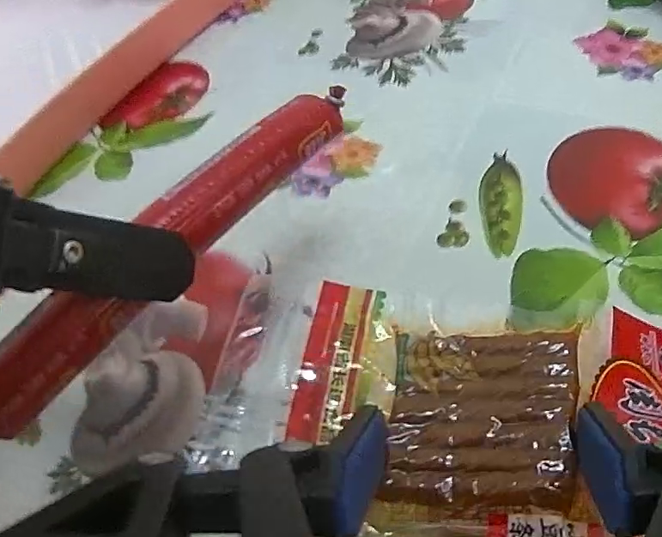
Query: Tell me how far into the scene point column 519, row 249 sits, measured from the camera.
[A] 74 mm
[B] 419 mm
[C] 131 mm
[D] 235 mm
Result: [D]
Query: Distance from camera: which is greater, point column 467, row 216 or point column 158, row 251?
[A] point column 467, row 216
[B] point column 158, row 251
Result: [A]
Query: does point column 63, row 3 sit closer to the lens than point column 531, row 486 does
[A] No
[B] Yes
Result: [A]
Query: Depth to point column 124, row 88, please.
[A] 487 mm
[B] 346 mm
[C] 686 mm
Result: [B]
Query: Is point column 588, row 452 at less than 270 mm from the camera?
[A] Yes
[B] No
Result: [A]
